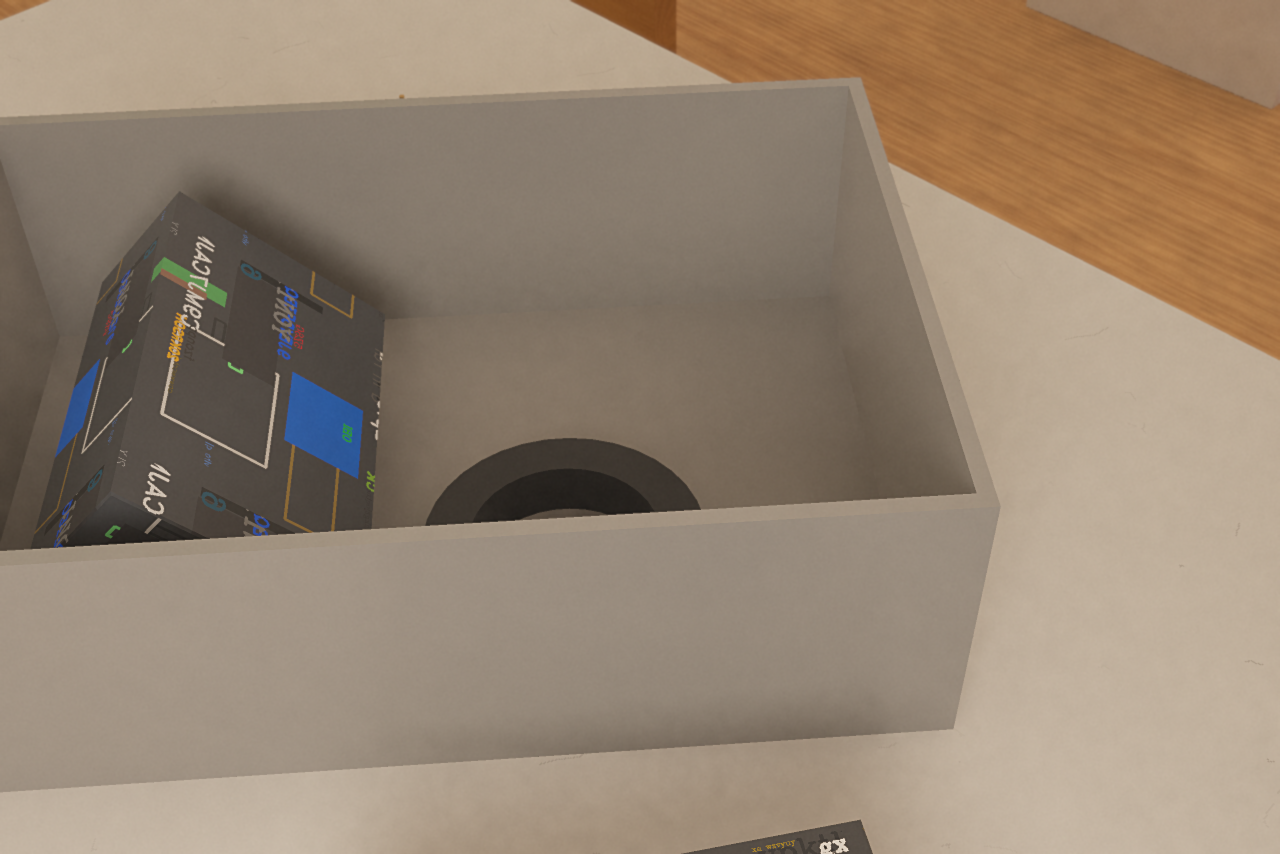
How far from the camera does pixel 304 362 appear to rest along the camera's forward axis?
643 mm

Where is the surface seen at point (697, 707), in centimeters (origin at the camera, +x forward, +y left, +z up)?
(57.9, -2.1, -10.1)

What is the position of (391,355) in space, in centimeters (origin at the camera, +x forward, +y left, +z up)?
(75.1, 11.6, 3.3)

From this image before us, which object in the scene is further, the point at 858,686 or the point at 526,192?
the point at 526,192

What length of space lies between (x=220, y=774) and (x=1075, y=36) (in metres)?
2.272

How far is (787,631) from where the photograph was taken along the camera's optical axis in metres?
0.553

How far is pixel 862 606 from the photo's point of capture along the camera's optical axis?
1.793 feet

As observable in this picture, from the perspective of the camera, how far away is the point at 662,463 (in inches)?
27.49

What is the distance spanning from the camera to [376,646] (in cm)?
54.2

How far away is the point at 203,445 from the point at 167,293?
0.233ft

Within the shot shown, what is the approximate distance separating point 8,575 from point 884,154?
372 mm

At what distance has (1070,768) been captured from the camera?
1.925ft

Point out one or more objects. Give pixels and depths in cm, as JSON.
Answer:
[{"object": "box", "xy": [216, 396], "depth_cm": 59.4}]

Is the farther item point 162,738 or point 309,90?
point 309,90

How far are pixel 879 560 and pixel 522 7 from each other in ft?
1.875

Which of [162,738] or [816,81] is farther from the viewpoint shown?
[816,81]

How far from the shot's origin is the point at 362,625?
1.752 feet

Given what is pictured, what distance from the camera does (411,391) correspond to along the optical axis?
733 millimetres
